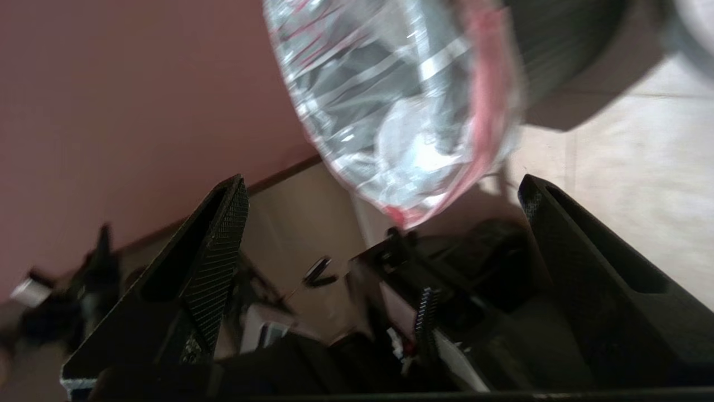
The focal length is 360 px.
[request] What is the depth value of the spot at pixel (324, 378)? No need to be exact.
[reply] Around 49 cm
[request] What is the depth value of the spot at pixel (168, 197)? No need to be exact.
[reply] Around 80 cm
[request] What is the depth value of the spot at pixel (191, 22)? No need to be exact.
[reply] Around 72 cm
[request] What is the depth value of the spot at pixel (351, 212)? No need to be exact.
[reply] Around 122 cm
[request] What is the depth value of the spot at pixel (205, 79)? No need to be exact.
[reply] Around 77 cm
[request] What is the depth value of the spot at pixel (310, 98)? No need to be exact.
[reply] Around 43 cm
